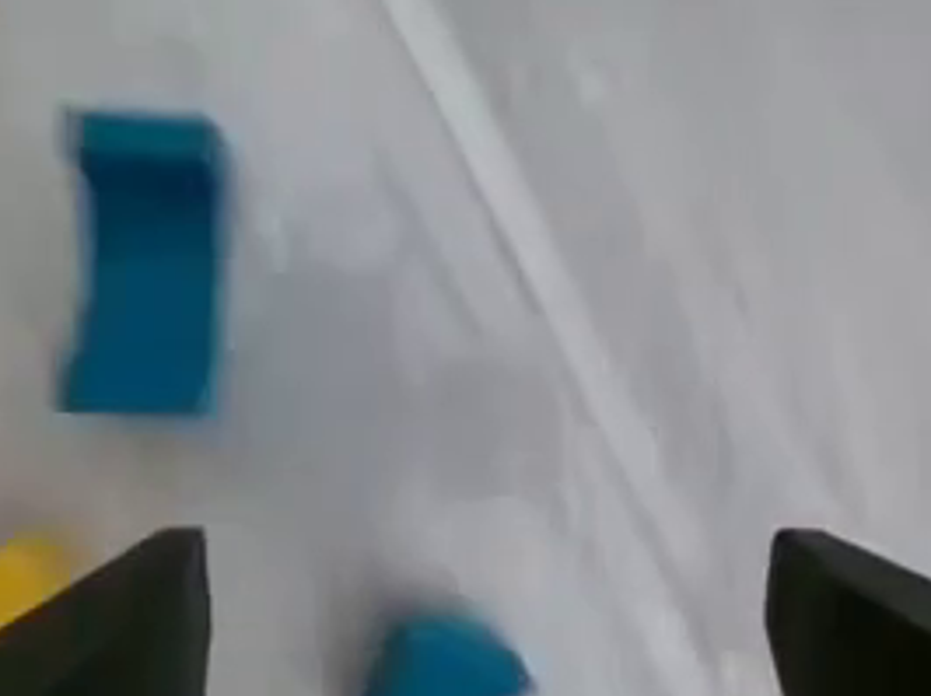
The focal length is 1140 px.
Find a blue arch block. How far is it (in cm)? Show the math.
Location: (145, 264)
Edges: (135, 415), (154, 118)
Apparent span = sqrt((154 - 135)^2 + (415 - 118)^2) = 298 px
Physical span ≈ 6.0 cm
Depth = focal length * physical span / apparent span = 1140 * 6.0 / 298 = 23.0 cm
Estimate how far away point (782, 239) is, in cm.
26.2
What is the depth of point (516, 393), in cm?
26.1
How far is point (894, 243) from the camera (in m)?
0.26
